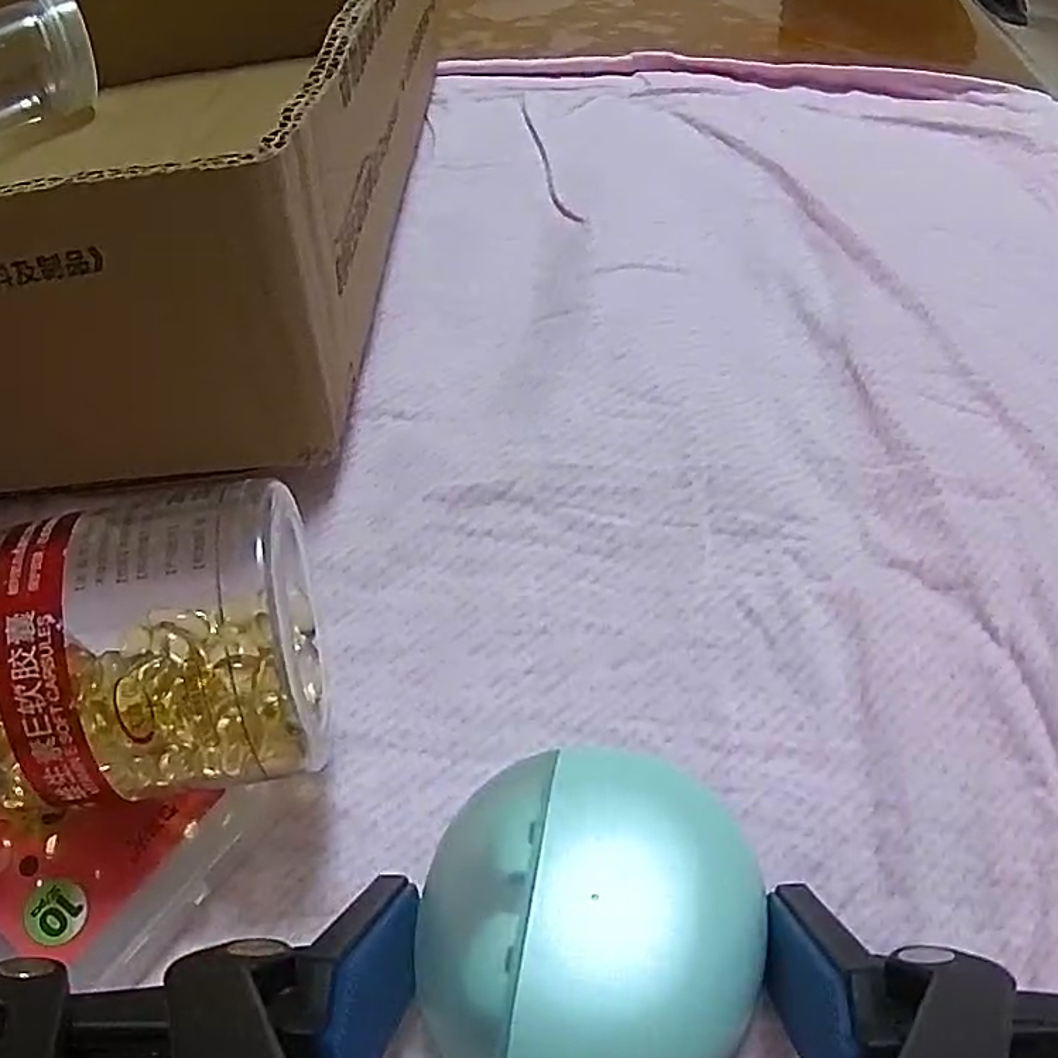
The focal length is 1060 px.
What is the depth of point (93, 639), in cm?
13.2
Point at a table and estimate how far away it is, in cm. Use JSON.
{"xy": [911, 473], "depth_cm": 22.3}
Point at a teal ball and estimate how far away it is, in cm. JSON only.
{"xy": [593, 940], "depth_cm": 11.9}
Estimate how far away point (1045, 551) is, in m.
0.209
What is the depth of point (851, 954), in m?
0.112
